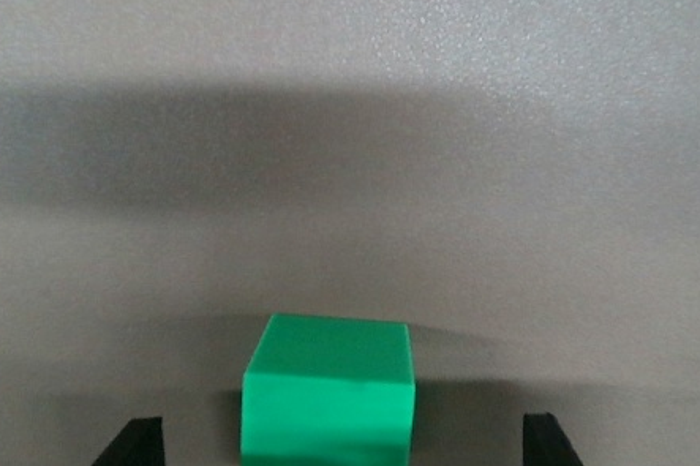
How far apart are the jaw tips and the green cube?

The gap from the gripper tips to the green cube is around 1.7 in.

